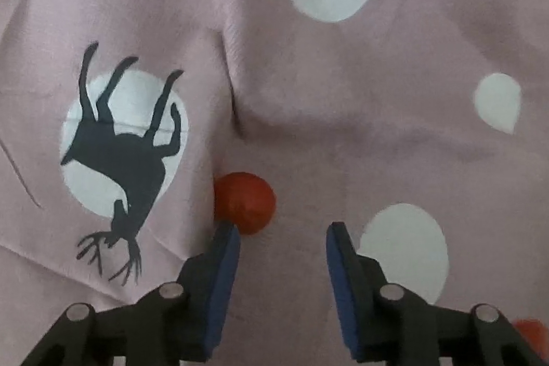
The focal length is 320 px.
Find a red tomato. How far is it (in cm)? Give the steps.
Location: (245, 199)
Edge pixels: (245, 172), (245, 234)
Size in pixels = 234 − 172 = 62 px
Actual size ≈ 2.8 cm
Distance from the camera = focal length × actual size / size in pixels = 320 × 2.8 / 62 = 14.5 cm
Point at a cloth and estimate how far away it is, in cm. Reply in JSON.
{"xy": [441, 26], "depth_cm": 20.0}
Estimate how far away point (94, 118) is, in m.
0.133
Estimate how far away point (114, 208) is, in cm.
13.2
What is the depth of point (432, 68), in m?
0.211
